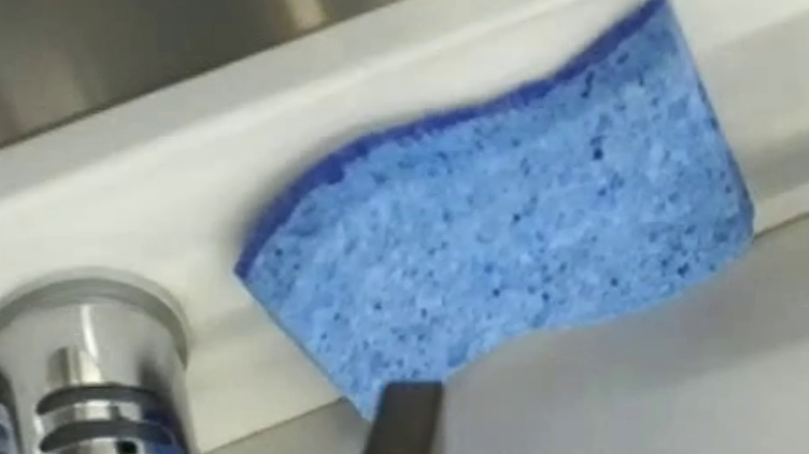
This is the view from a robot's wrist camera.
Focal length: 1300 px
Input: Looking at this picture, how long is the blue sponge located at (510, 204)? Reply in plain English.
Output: Based on the photo, the length of the blue sponge located at (510, 204) is estimated at 0.107 m.
